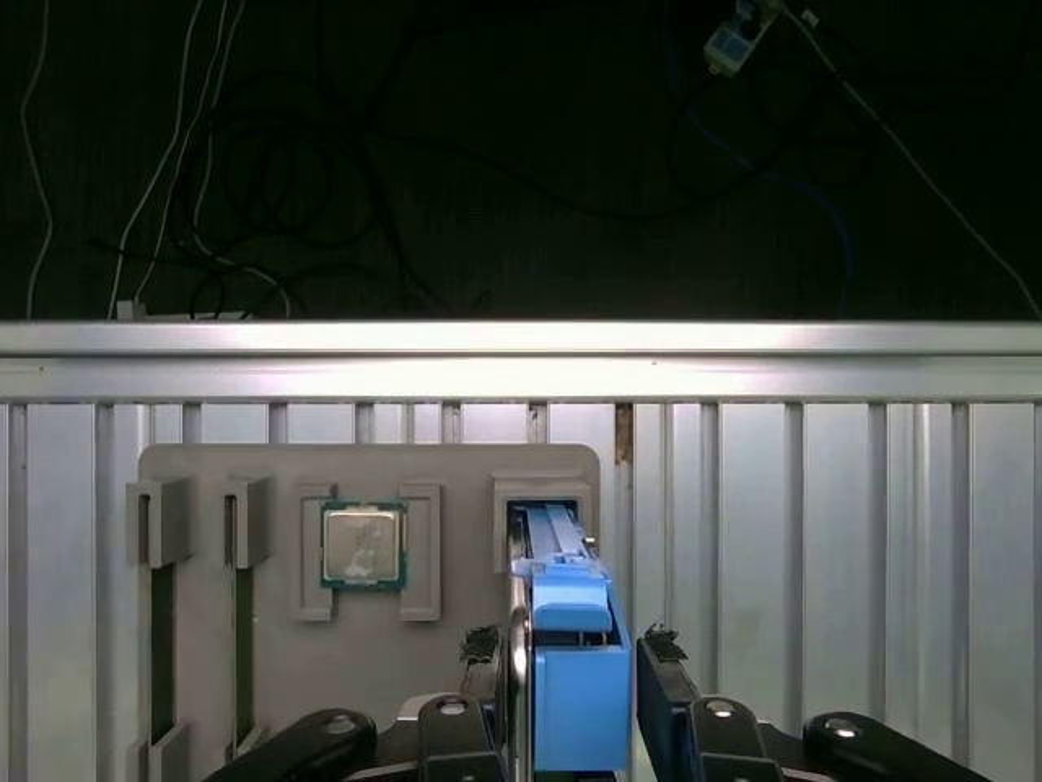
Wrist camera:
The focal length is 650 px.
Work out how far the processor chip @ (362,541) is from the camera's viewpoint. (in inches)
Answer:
10.9
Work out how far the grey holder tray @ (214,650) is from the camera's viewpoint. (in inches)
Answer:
11.2
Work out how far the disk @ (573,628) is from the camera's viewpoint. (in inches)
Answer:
5.4
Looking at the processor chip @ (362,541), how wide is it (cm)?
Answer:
3.6
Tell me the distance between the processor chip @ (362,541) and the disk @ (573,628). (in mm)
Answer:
161
